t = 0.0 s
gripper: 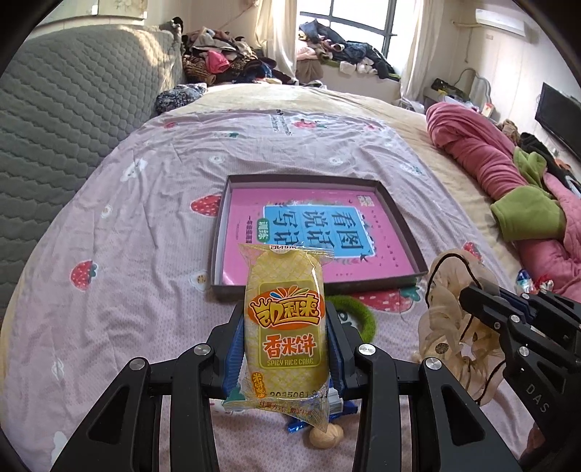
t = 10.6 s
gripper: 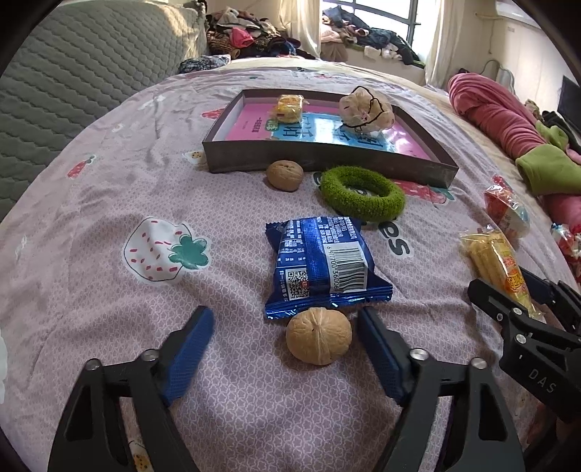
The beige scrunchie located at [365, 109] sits 27.0 centimeters from the camera.
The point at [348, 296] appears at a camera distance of 11.8 centimeters.
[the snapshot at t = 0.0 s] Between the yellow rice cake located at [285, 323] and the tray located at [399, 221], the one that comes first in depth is the yellow rice cake.
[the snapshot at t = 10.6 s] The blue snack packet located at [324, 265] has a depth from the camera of 11.7 centimeters.
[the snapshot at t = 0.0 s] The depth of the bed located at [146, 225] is 32.8 centimeters.
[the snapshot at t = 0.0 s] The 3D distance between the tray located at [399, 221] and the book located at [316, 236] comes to 15.7 centimeters.
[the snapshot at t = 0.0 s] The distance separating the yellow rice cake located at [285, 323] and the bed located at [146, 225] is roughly 34.1 centimeters.
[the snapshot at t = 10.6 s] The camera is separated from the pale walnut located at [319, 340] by 9.3 centimeters.
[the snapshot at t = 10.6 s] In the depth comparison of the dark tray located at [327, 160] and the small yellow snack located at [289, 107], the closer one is the dark tray.
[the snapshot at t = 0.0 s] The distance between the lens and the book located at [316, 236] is 34.5 centimeters.
